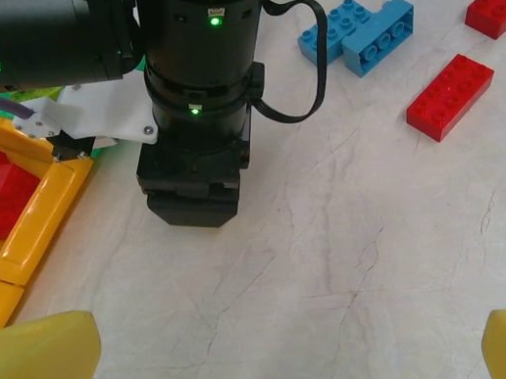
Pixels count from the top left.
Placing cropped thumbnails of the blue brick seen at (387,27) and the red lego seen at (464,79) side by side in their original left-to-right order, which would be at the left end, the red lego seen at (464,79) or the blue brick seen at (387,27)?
the blue brick
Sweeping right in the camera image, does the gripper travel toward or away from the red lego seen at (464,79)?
toward
